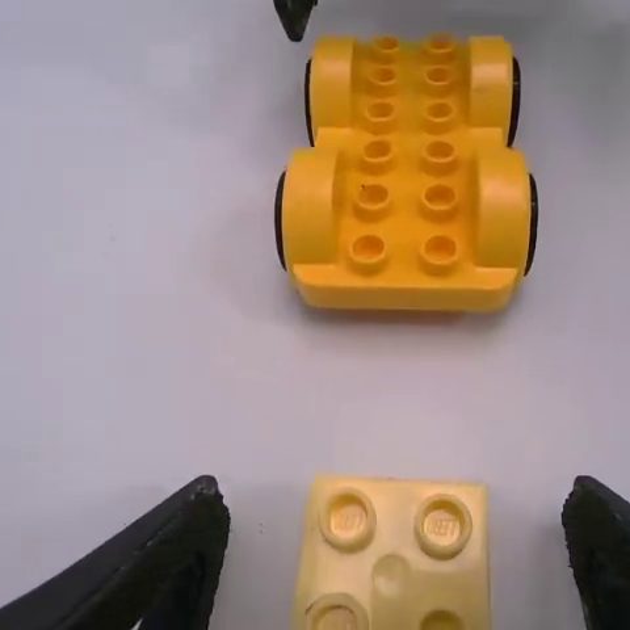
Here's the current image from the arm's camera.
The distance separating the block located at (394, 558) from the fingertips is 12 millimetres.
